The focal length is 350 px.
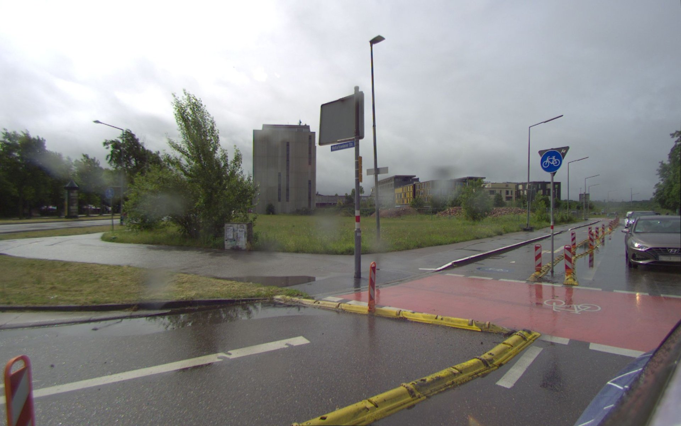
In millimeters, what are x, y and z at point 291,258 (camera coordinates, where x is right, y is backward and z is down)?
(-1406, -11193, 1513)

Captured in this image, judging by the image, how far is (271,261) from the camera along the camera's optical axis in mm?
10615

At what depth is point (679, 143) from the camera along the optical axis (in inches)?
2020

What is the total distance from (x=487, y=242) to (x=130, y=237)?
16.8m

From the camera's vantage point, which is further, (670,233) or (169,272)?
(670,233)

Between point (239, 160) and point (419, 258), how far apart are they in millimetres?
9045

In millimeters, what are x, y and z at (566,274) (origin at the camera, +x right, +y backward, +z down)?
(5576, -8519, 1526)

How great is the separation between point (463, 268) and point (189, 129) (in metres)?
12.0

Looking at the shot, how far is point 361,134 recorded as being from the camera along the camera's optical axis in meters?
8.64

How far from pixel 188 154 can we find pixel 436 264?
11.1 m

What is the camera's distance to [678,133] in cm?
5152

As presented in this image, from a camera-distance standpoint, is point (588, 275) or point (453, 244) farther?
point (453, 244)

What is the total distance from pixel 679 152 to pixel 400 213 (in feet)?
140

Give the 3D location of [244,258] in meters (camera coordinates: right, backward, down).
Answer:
(-2.94, -11.36, 1.56)

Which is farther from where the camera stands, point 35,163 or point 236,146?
point 35,163

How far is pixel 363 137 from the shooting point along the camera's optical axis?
28.3 feet

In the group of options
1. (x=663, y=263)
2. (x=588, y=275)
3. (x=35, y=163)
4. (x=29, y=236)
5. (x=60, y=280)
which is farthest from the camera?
(x=35, y=163)

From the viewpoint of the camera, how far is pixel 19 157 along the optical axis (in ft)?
175

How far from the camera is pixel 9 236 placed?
2065 centimetres

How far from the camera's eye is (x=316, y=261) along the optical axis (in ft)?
35.4

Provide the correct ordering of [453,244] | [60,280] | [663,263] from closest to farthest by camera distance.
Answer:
[60,280]
[663,263]
[453,244]

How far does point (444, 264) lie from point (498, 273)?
62.7 inches

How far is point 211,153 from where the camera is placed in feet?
49.9
